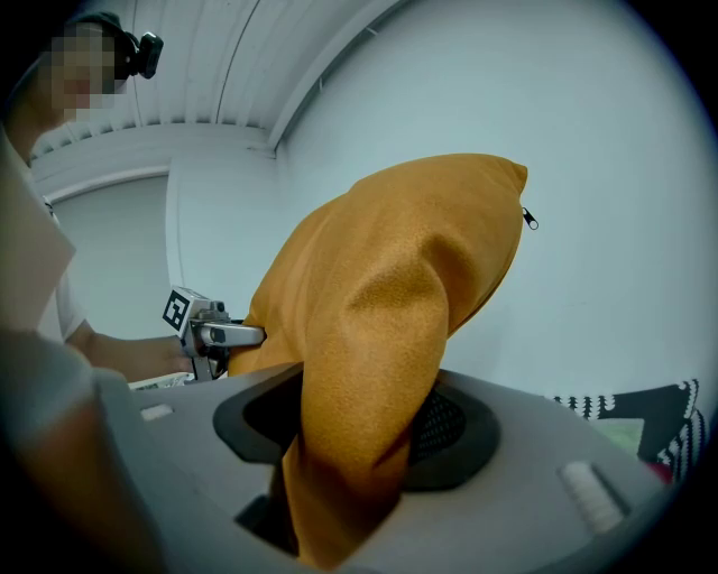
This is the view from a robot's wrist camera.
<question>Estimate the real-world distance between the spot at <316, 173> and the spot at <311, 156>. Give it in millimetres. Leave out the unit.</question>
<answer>193</answer>
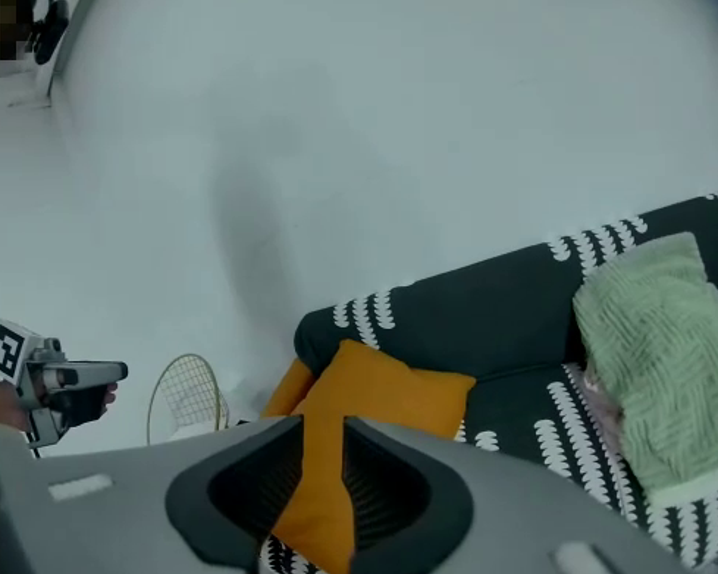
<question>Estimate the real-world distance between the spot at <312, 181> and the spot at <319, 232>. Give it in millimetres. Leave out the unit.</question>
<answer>149</answer>
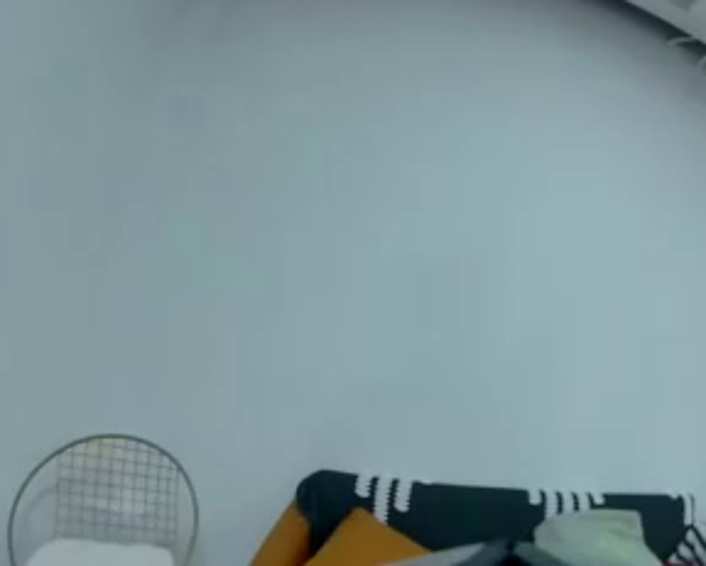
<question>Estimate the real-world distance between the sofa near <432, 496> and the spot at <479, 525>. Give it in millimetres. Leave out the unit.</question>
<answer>219</answer>
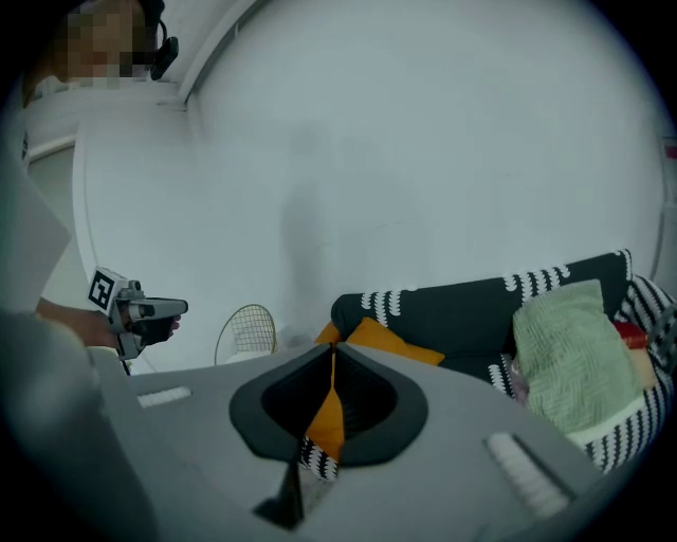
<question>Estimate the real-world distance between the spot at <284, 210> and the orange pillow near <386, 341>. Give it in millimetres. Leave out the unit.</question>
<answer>825</answer>
